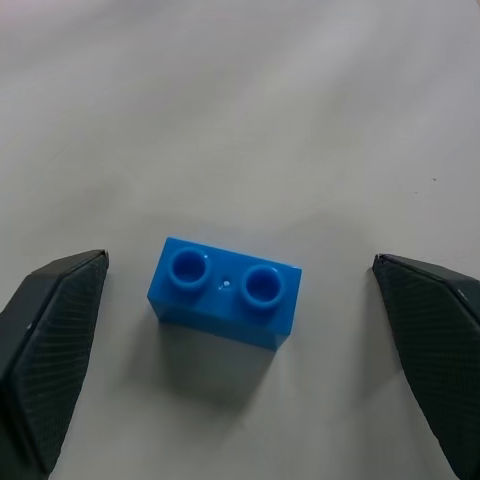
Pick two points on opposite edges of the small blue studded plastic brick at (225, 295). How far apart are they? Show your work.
Actual size ≈ 3.1 cm
Edges: (153, 277), (294, 312)
Apparent size = √((294 - 153)² + (312 - 277)²) = 145 px
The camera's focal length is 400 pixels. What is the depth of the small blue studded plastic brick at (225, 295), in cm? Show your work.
Distance = focal length · actual size / apparent size = 400 · 3.1 / 145 = 8.6 cm
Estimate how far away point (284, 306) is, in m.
0.080
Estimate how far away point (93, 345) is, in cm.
9.5
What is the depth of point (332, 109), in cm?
12.5
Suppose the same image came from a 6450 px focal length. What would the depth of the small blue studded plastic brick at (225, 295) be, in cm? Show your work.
Distance = focal length · actual size / apparent size = 6450 · 3.1 / 145 = 137.9 cm
